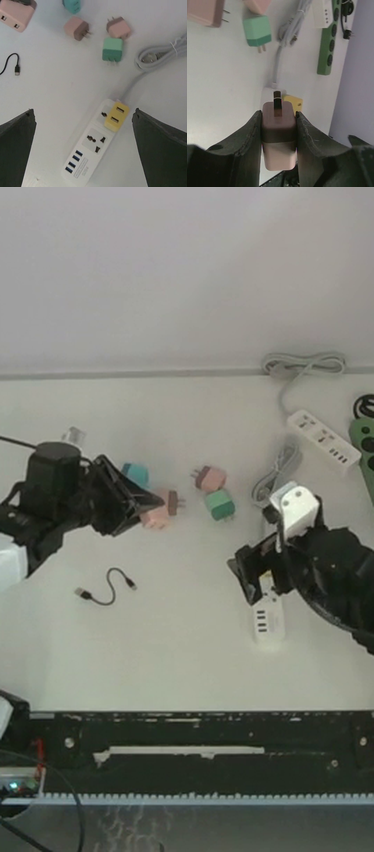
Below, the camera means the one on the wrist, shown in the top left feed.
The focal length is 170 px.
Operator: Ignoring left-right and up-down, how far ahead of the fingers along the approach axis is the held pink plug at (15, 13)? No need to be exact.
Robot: roughly 0.14 metres
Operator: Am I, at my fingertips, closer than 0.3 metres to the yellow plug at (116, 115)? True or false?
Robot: true
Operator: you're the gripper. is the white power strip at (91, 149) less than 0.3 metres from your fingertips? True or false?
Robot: true
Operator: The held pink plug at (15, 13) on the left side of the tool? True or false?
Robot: true
